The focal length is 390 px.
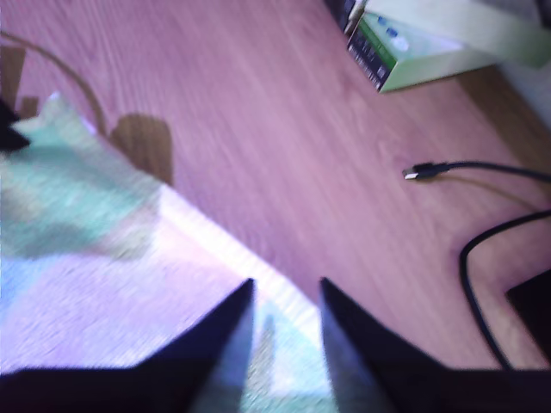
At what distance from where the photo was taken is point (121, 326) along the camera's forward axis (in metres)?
0.168

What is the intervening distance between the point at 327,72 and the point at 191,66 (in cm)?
9.8

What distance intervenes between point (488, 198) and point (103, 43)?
269 mm

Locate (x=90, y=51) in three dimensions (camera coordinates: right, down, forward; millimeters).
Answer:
(-116, -96, 238)

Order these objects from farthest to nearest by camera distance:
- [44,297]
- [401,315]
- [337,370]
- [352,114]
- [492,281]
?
[352,114] → [492,281] → [401,315] → [44,297] → [337,370]

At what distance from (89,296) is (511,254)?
23.9 centimetres

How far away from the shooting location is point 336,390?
0.108 metres

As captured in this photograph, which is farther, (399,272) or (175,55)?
(175,55)

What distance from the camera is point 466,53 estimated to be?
29.6cm

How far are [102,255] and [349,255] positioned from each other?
0.407 feet

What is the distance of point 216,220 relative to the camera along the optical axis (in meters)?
0.204

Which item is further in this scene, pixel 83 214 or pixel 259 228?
pixel 259 228

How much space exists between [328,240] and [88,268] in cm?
12.0

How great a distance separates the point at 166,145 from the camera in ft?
0.719

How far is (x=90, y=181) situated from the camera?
189mm

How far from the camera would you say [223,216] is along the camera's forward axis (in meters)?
0.207

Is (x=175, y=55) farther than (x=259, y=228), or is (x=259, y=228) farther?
(x=175, y=55)

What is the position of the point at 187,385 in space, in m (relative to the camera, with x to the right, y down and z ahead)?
(-0.016, 0.030, 0.067)

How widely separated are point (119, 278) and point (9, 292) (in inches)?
1.67

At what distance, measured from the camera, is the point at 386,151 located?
0.261m

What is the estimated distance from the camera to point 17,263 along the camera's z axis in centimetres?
16.7

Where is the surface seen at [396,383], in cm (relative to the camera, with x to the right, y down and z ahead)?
(2.0, 3.0, 6.7)

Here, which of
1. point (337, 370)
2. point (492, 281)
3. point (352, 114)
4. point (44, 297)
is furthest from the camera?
point (352, 114)
